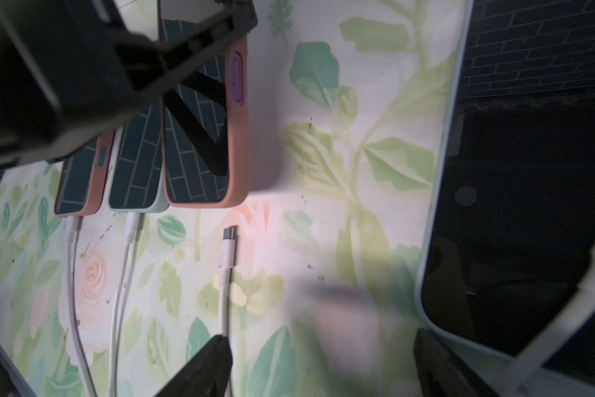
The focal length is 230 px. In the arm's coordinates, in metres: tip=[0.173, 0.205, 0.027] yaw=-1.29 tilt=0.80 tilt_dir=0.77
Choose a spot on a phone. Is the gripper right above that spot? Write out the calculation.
Phone: pixel (85, 166)
Going straight down, the gripper lands at: (336, 330)
Gap right in the picture ~ -0.254 m
Gap up in the picture ~ 0.114 m
Picture right, in the arm's axes = (cos(yaw), sin(yaw)) = (cos(-1.29), sin(-1.29)) = (0.277, -0.961)
Picture up, in the arm's axes = (-sin(yaw), cos(yaw)) = (0.961, 0.277)
Move = gap right * picture right + gap up * picture up = -0.254 * (0.277, -0.961) + 0.114 * (0.961, 0.277) = (0.039, 0.276) m
Target = tip + move = (0.173, 0.205) + (0.039, 0.276) = (0.212, 0.481) m
Length of the move = sqrt(0.039**2 + 0.276**2) = 0.279 m
Lined up (within 0.02 m)? 0.279 >= 0.02, so no
